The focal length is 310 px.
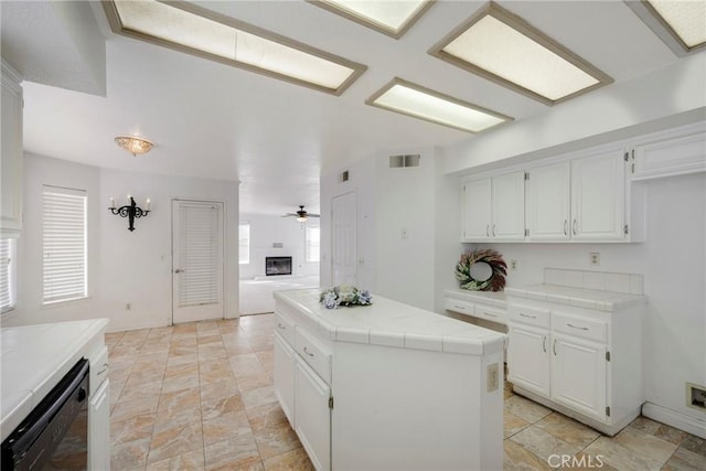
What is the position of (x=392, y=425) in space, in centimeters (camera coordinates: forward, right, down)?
(143, 18, 87)

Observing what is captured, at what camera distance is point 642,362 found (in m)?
2.47

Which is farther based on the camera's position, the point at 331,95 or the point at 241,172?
the point at 241,172

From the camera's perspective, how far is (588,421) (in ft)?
7.59

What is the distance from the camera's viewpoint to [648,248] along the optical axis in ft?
8.17

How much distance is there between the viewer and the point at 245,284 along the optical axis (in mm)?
9898

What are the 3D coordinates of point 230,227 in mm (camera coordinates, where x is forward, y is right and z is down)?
(5504, -2169, -136)

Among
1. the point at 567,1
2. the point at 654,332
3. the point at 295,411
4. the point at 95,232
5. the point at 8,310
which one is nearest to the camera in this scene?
the point at 567,1

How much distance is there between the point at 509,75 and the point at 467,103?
0.37 metres

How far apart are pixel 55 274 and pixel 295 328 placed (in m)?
4.07

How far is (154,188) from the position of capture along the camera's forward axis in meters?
4.96

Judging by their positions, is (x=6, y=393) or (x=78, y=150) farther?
(x=78, y=150)

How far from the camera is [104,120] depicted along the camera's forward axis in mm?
2760

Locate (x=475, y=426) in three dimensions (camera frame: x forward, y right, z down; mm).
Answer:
(1289, 508, 788)

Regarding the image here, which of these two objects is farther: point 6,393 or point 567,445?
point 567,445

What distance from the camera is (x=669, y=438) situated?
85.9 inches

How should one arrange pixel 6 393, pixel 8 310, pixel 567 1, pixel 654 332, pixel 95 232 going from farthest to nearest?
pixel 95 232, pixel 8 310, pixel 654 332, pixel 567 1, pixel 6 393

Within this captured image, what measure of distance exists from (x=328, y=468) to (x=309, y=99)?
2.35 metres

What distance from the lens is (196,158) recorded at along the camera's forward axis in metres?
4.00

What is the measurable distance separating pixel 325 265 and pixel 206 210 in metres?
2.29

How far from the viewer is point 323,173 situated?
490 cm

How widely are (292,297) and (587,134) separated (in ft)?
8.26

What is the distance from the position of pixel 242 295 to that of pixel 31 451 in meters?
7.33
